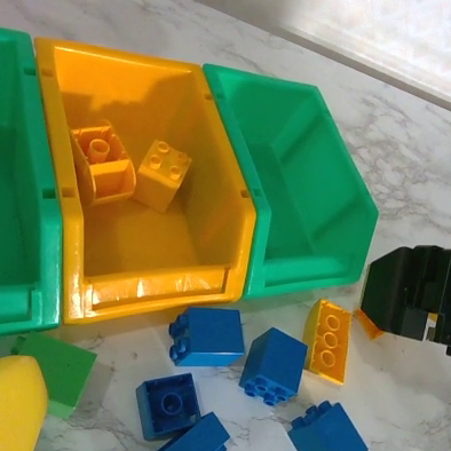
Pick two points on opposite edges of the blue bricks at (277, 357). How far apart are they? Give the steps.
Actual size: about 5.0 cm
Edges: (264, 401), (285, 333)
Size in pixels = sqrt((285 - 264)^2 + (401 - 333)^2) = 71 px
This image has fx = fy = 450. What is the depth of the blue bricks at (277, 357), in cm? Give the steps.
Distance = focal length * actual size / size in pixels = 450 * 5.0 / 71 = 31.7 cm
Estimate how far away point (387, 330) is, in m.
0.303
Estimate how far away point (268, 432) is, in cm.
31.5
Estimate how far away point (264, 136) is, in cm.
44.9
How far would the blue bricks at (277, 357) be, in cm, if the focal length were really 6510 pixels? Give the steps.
Distance = focal length * actual size / size in pixels = 6510 * 5.0 / 71 = 458.5 cm
